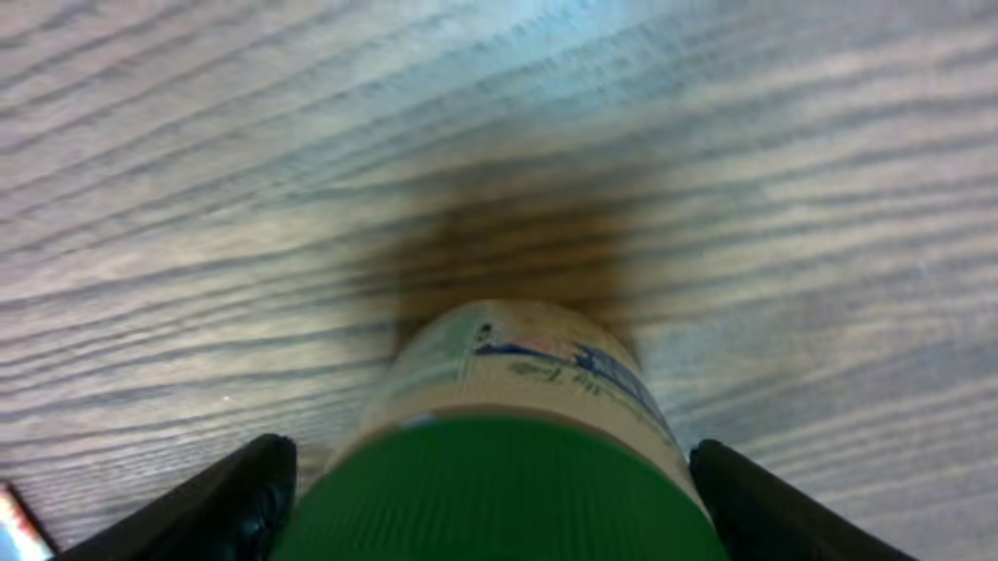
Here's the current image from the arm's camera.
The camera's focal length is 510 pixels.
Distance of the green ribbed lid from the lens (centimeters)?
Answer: 6.1cm.
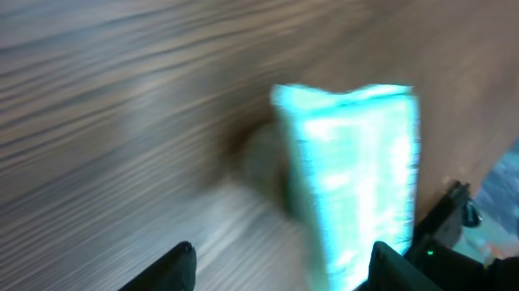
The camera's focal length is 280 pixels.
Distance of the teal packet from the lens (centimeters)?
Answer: 13.0cm.
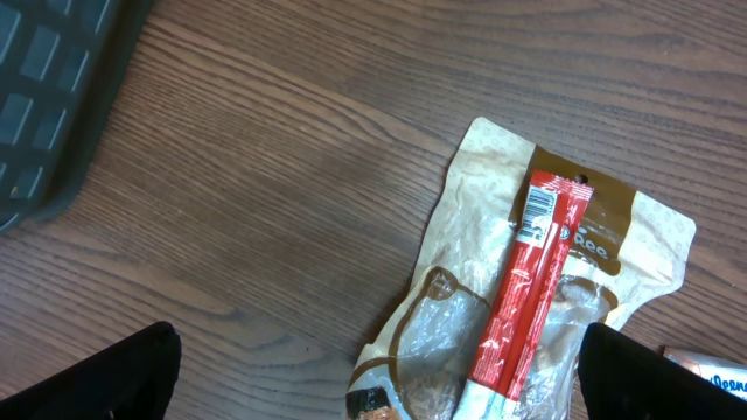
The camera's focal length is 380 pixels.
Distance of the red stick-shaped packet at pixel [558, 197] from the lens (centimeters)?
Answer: 21.2cm.
